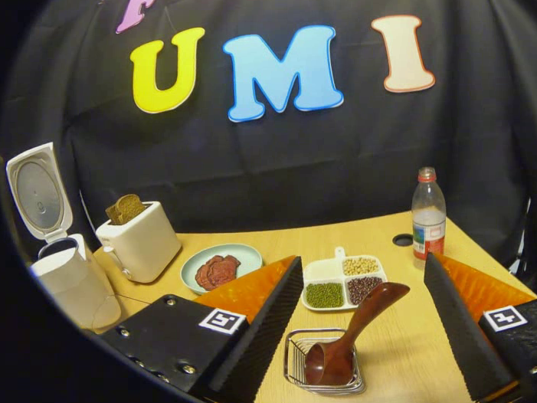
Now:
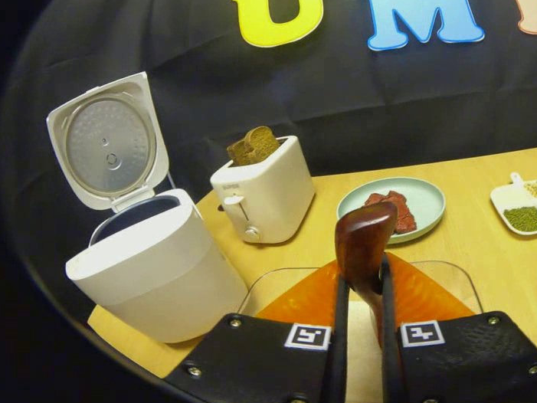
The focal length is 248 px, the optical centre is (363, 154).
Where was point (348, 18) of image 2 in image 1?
[219, 85]
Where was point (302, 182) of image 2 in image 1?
[164, 240]
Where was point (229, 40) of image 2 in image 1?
[125, 102]
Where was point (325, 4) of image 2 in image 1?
[199, 72]
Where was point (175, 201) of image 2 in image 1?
[75, 243]
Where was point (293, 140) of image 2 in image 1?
[156, 206]
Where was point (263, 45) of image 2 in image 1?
[148, 111]
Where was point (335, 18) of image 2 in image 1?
[210, 84]
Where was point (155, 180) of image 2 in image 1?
[65, 225]
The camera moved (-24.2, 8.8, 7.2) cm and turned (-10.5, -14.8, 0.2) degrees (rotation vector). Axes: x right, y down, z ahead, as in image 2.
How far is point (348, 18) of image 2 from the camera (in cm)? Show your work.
In image 1: (219, 85)
Lens distortion: too large to triangulate
Estimated depth: about 61.3 cm
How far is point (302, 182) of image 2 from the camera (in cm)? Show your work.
In image 1: (164, 240)
Lens distortion: too large to triangulate
Estimated depth: about 52.1 cm
